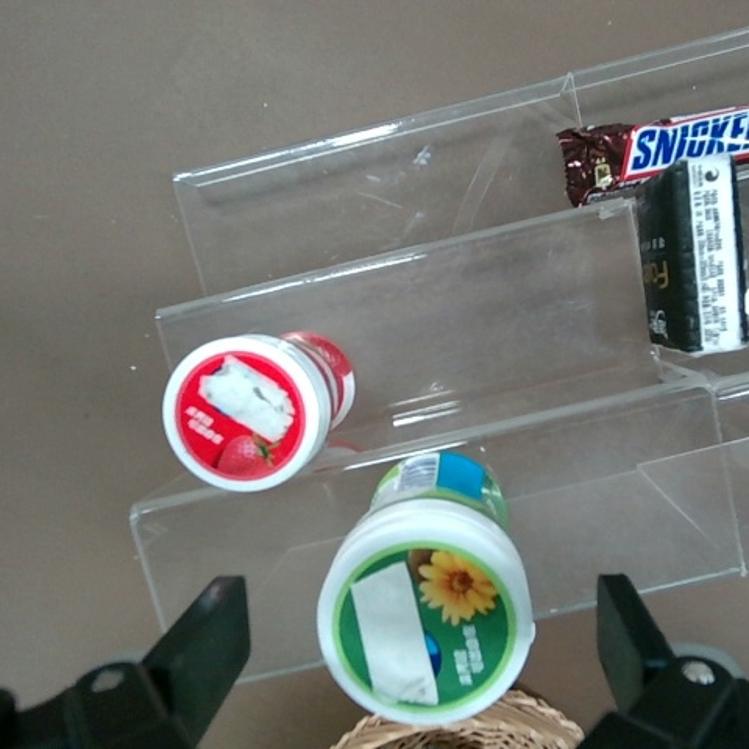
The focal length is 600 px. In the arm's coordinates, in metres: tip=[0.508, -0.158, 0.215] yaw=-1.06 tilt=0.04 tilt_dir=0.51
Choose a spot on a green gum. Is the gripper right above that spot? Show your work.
Green gum: at (426, 606)
Where the gripper would land: (425, 581)
Error right in the image ≈ 0.001 m
Error up in the image ≈ -0.003 m
Image right, in the arm's axes = (cos(yaw), sin(yaw)) = (cos(-1.06), sin(-1.06)) = (0.489, -0.872)
Image up, in the arm's axes = (-sin(yaw), cos(yaw)) = (0.872, 0.489)
Move = error right · image right + error up · image up = 0.001 · (0.489, -0.872) + (-0.003) · (0.872, 0.489) = (-0.002, -0.002) m
New position = tip + move = (0.508, -0.158) + (-0.002, -0.002) = (0.506, -0.160) m
Length of the move = √((-0.002)² + (-0.002)²) = 0.003 m
Lined up (within 0.02 m)? 0.003 < 0.02, so yes
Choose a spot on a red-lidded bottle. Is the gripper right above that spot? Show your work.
Red-lidded bottle: at (255, 409)
Where the gripper would land: (425, 581)
Error right in the image ≈ -0.060 m
Error up in the image ≈ 0.038 m
Image right, in the arm's axes = (cos(yaw), sin(yaw)) = (cos(-1.06), sin(-1.06)) = (0.489, -0.872)
Image up, in the arm's axes = (-sin(yaw), cos(yaw)) = (0.872, 0.489)
Move = error right · image right + error up · image up = -0.060 · (0.489, -0.872) + 0.038 · (0.872, 0.489) = (0.004, 0.071) m
New position = tip + move = (0.508, -0.158) + (0.004, 0.071) = (0.512, -0.087) m
Length of the move = √(0.004² + 0.071²) = 0.071 m
Lined up (within 0.02 m)? 0.071 ≥ 0.02, so no
